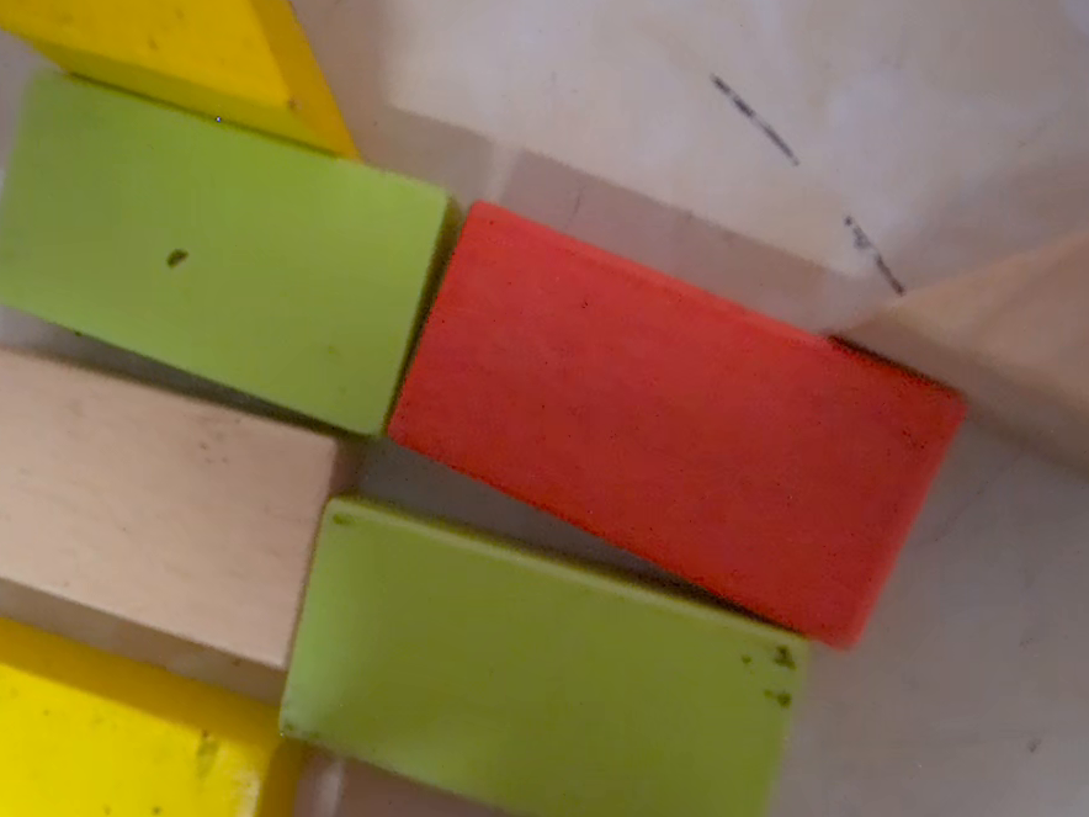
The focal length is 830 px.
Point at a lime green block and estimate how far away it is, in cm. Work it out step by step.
Position in the image: (497, 670)
Opposite edges: (302, 614), (776, 764)
Size in pixels = √((776 - 302)² + (764 - 614)²) = 497 px
Actual size ≈ 6.1 cm
Depth = focal length · actual size / size in pixels = 830 · 6.1 / 497 = 10.2 cm
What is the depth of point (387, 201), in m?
0.10
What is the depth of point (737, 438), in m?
0.10
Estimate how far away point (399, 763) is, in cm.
10.8
